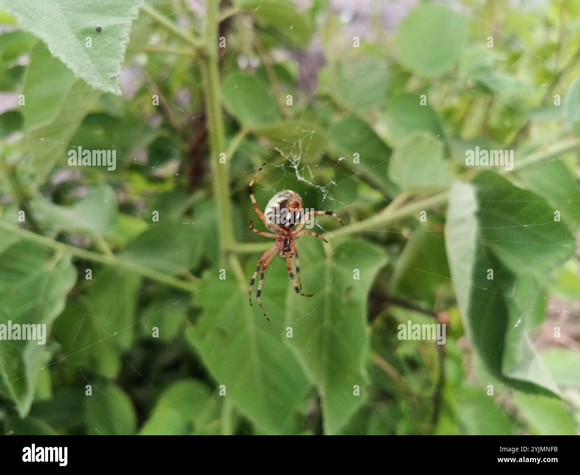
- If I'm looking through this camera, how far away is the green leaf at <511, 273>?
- About 13.9 centimetres from the camera.
